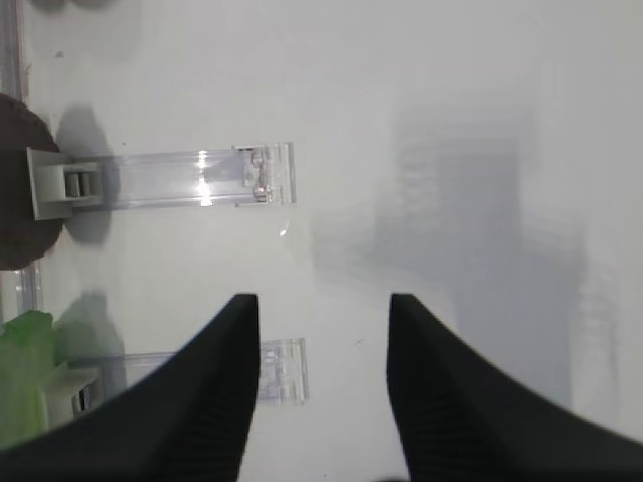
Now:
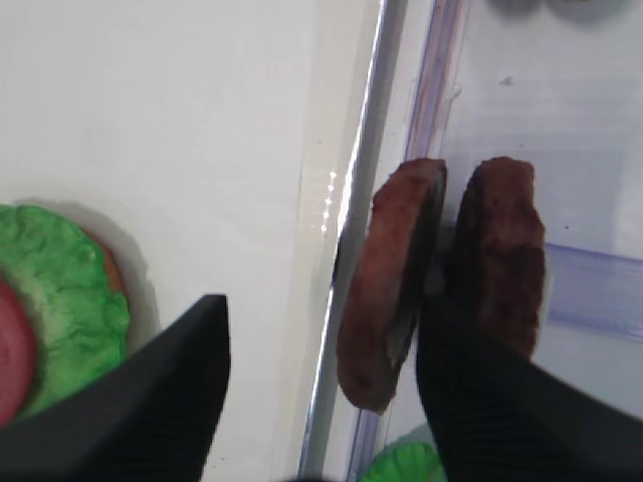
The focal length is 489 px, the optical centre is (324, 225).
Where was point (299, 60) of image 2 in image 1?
out of view
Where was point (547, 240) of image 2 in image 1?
[113, 155]
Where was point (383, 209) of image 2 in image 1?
out of view
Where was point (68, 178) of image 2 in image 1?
out of view
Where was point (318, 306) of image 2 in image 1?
out of view
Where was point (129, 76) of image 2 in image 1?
out of view
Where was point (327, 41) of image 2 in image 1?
out of view
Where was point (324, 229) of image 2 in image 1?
out of view
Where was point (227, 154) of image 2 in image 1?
out of view
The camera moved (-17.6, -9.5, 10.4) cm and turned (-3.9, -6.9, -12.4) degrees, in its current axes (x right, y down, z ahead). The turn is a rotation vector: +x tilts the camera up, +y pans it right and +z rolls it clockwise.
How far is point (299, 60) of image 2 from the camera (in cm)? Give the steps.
Match in image 1: out of view, so can't triangulate
Estimated depth ≈ 22.0 cm
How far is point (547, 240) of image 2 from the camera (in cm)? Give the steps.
Match in image 1: (113, 155)
Lens distortion: small
Corrected for the turn = (113, 155) rotated by (3.9, 6.9, 12.4) degrees = (199, 88)
Disparity in x = 199 − 547 = -348 px
Pixels from centre = 199 − 324 = -125 px
Depth = (focal length × move right − pixels from centre × move ahead) / disparity = (489 × (-17.6) − (-125) × 10.4) / (-348) = (-8606.4 − (-1300)) / (-348) = -7306.4 / (-348) = 21.0 cm
